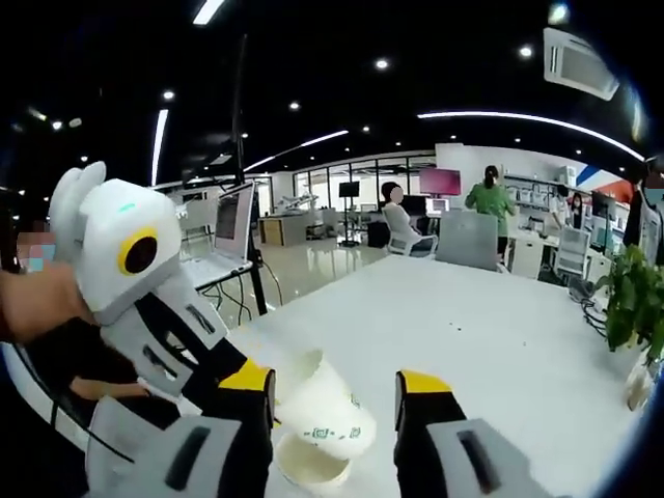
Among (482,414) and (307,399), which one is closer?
(307,399)

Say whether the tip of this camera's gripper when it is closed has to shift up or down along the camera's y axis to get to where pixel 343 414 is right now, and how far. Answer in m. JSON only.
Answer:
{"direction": "down", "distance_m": 0.049}

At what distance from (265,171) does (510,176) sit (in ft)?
19.602

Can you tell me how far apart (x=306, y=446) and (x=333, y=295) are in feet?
1.947

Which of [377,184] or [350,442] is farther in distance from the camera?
[377,184]

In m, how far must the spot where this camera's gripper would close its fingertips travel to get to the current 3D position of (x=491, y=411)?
0.340

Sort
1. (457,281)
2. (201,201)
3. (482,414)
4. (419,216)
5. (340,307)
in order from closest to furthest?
(482,414) → (340,307) → (457,281) → (419,216) → (201,201)

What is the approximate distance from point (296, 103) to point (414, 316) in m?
3.624

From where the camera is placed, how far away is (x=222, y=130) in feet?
9.789

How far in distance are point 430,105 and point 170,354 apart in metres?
4.029

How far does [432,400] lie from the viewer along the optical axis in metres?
0.070

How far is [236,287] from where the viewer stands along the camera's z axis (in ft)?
9.296

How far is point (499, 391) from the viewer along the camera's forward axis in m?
0.270

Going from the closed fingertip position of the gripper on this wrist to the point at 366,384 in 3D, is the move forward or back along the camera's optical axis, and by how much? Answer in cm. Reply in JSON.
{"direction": "forward", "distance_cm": 23.3}

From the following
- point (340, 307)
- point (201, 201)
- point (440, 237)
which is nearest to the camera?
point (340, 307)

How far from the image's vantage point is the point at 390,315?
1.951 ft

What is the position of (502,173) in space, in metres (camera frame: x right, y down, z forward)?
(3.578, -1.967, 3.282)

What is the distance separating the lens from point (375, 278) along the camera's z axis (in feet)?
2.895

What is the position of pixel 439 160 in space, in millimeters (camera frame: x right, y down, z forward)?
(2414, -2427, 4142)

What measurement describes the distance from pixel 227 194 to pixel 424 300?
0.792 m

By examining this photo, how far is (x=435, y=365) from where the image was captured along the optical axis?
1.256 ft

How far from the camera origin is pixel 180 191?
14.572 ft

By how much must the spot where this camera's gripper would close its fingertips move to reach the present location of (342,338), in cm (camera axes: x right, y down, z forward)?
(1.1, 11.9, 38.2)

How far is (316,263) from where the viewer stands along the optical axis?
11.682 feet

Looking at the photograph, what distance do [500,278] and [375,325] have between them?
695mm

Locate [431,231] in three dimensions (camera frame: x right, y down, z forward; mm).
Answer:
(1818, -647, 3760)

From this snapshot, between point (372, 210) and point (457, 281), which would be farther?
point (372, 210)
